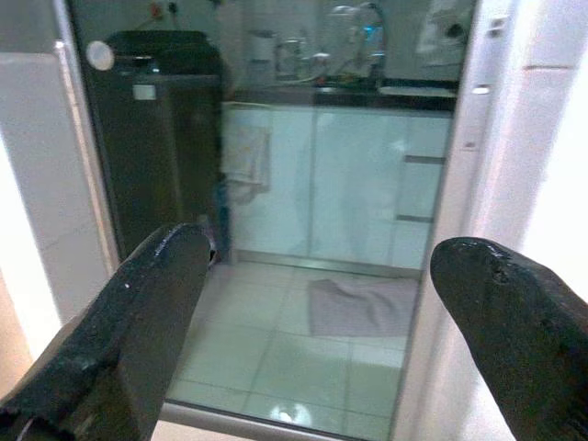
Prompt: I want the depth gap: how far behind the spot at (x=58, y=50) is the spot at (x=102, y=192), in centimetres? No need to be exact. Leave out the unit.
Response: 12

Prompt: Which object has the greater depth, the spot at (x=460, y=153) or the spot at (x=419, y=402)?
Response: spot at (x=419, y=402)

Prompt: Give me the range from the camera to the spot at (x=502, y=162). Give it in centimetres. No need to be exact. Leave out the unit.
Response: 43

Prompt: What's the camera depth reading for the spot at (x=464, y=169), in centimetres? No need to be exact. Leave out the unit.
Response: 50

Prompt: Kindly provide the distance between the spot at (x=460, y=153) and the spot at (x=419, y=402). Give it in centimetres. No need to be exact. Leave out the unit.
Response: 49

Prompt: how far away is the spot at (x=58, y=50) from the spot at (x=502, y=162)
Give it in centimetres. No need to be exact. Leave out the unit.
Response: 68

Prompt: what depth is the spot at (x=422, y=350) at
Give it in centimetres. No need to be exact. Leave out the unit.
Response: 65

